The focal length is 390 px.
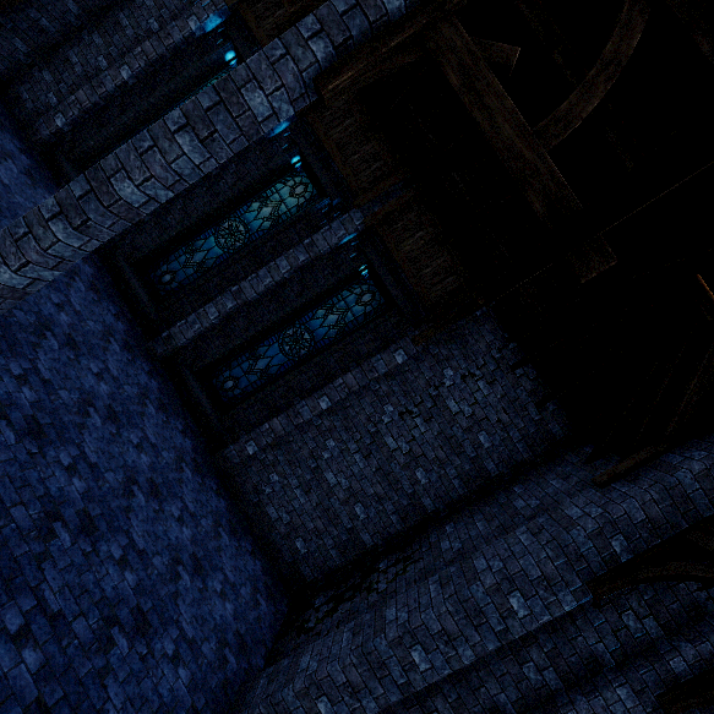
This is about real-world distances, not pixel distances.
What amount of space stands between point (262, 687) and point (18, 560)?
3802 millimetres

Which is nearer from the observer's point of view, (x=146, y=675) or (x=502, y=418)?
(x=146, y=675)

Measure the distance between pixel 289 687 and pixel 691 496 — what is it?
231 inches

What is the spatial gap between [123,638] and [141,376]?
492 centimetres

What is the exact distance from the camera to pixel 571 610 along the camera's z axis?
5276 mm

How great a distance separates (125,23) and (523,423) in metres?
12.9

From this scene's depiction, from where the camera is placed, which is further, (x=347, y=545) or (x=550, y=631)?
(x=347, y=545)

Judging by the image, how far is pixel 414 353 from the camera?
8444mm

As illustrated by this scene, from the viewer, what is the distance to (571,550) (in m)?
5.02

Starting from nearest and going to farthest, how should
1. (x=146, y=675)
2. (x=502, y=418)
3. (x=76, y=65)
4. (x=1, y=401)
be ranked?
(x=146, y=675) → (x=1, y=401) → (x=502, y=418) → (x=76, y=65)

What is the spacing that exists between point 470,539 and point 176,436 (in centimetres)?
616

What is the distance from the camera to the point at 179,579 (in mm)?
6168

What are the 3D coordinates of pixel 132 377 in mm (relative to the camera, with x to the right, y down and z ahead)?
(-4590, 436, 8007)

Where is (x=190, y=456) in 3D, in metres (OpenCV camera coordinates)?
(-3.53, 2.11, 8.27)

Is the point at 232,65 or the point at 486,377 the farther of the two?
the point at 232,65

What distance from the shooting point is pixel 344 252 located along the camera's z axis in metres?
8.90

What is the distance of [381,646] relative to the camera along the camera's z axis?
5216mm

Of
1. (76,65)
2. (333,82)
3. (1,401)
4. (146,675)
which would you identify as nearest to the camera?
(333,82)

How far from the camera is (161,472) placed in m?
7.18

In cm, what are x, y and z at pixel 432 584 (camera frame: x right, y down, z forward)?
(112, 335, 572)

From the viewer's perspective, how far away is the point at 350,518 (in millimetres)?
8566

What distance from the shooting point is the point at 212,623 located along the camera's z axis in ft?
20.6

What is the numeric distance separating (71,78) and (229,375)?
800cm
